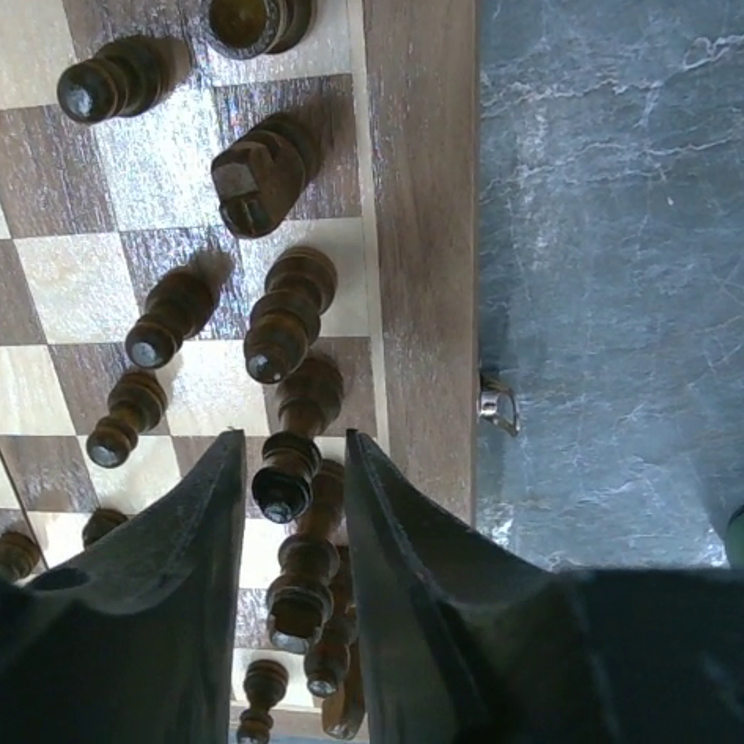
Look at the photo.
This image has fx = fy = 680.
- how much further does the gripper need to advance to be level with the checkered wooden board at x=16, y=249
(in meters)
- 0.053 m
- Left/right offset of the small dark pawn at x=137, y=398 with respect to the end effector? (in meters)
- 0.042 m to the left
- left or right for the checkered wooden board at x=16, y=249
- left
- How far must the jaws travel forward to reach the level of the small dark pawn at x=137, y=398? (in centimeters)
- 2.8 cm
